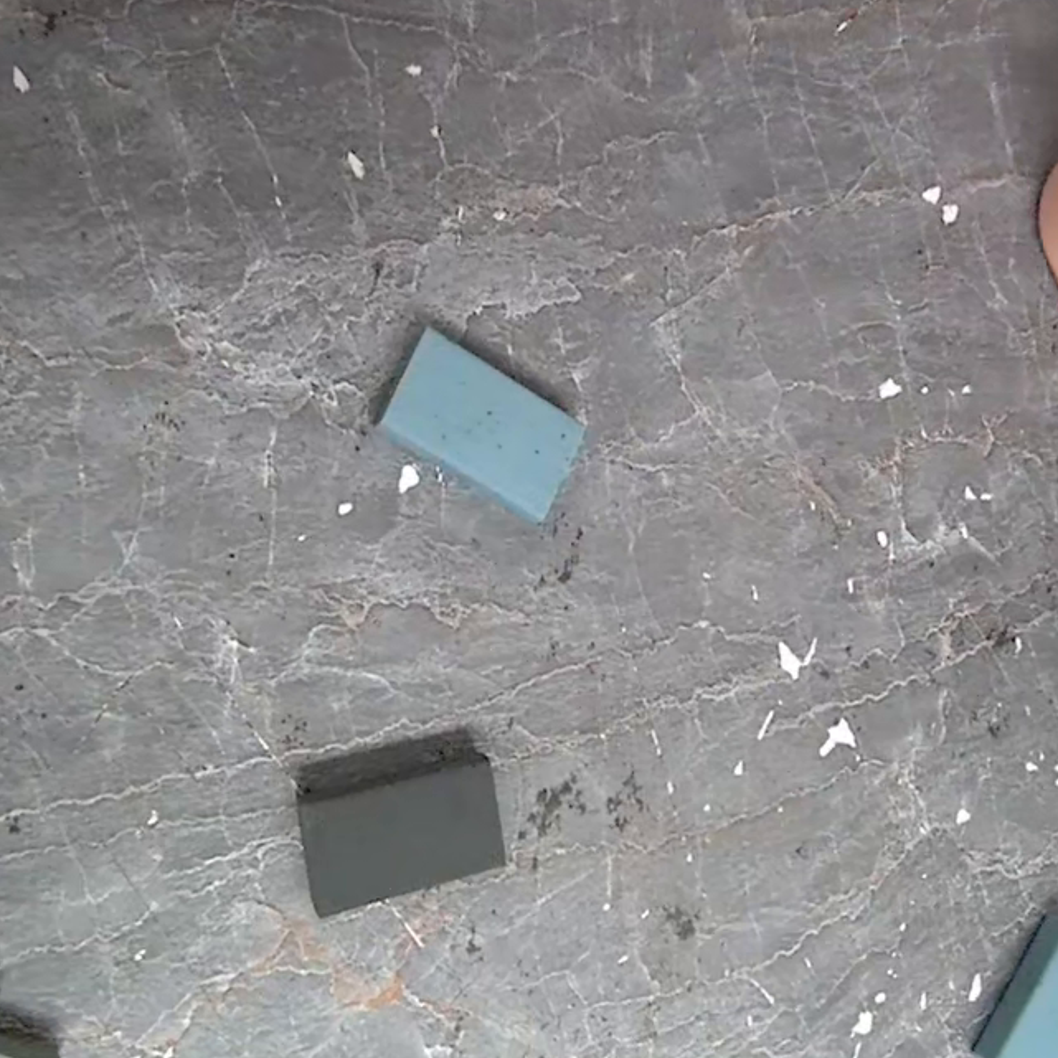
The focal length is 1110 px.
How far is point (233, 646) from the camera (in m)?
0.245
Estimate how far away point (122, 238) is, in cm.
23.9
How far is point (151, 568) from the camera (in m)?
0.240
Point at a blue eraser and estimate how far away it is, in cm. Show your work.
Pixel: (481, 444)
Edge pixels: (395, 373), (570, 473)
Apparent span = sqrt((570 - 395)^2 + (473 - 373)^2) = 202 px
Real span: about 4.5 cm
Distance = focal length * real span / apparent span = 1110 * 4.5 / 202 = 24.7 cm
